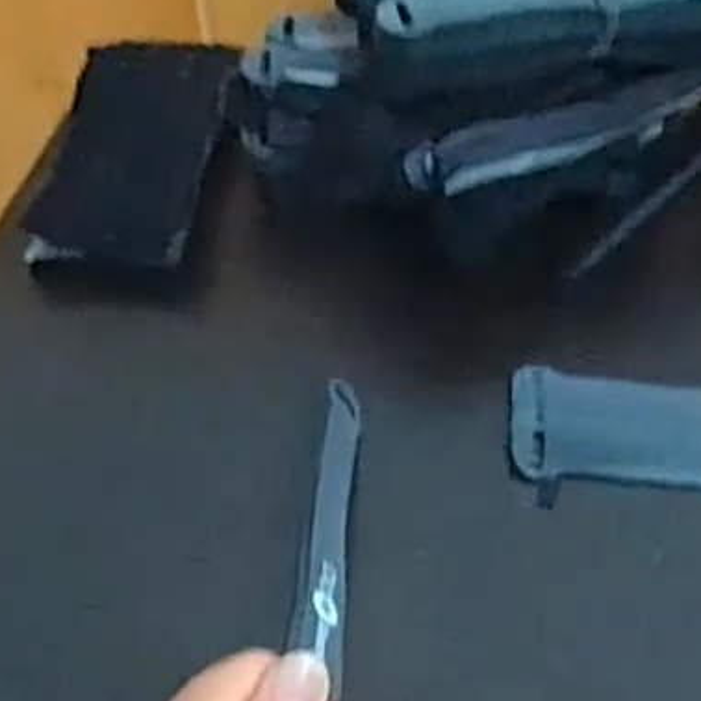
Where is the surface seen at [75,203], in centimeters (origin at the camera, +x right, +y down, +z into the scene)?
(-14.5, -7.7, 60.4)

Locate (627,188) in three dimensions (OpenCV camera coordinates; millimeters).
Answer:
(152, -88, 597)

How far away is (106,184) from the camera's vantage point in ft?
2.010

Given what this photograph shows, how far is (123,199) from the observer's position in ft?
2.003

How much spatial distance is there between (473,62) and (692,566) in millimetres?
267

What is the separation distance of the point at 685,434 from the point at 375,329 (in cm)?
17.7

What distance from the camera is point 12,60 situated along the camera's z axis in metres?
0.990

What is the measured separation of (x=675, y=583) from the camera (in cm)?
52.2

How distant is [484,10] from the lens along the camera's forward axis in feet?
1.689

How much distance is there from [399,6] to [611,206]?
0.529ft

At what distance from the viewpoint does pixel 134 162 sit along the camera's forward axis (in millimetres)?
620

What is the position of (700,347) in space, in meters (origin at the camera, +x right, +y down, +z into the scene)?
(0.199, -0.002, 0.610)

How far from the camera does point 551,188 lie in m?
0.564

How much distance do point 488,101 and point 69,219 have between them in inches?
8.98

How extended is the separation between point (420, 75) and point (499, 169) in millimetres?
60

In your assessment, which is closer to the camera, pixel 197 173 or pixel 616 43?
pixel 616 43

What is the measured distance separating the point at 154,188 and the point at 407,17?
0.583ft

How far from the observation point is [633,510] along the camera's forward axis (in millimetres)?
539

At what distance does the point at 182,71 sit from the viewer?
0.656 metres
